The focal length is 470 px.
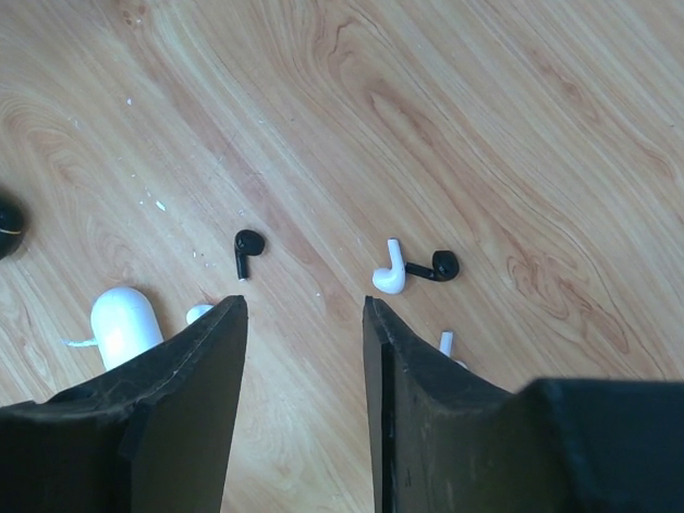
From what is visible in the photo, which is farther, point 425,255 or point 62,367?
point 62,367

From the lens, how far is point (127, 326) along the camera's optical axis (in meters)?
0.27

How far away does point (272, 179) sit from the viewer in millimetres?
285

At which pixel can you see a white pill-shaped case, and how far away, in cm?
(126, 326), 27.4 cm

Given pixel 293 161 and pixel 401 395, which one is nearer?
pixel 401 395

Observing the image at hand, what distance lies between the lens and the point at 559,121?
267mm

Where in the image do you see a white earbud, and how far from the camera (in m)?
[390, 272], 0.272 m

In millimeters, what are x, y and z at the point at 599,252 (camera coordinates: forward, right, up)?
(269, 144, 2)

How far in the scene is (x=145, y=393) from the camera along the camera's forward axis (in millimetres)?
73

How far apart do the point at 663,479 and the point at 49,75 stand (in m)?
0.37

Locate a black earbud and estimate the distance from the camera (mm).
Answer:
(245, 246), 280 mm

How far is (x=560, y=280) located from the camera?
10.68 inches

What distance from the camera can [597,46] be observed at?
26.4 centimetres

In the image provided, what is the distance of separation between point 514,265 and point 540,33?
13.2cm

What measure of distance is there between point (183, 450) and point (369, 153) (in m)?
0.22

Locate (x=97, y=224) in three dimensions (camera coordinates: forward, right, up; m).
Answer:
(0.298, -0.161, 0.021)

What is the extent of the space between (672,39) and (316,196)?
212 mm

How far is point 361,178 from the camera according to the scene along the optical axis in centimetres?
28.0

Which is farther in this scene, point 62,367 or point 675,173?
point 62,367

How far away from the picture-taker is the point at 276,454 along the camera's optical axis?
0.960 feet
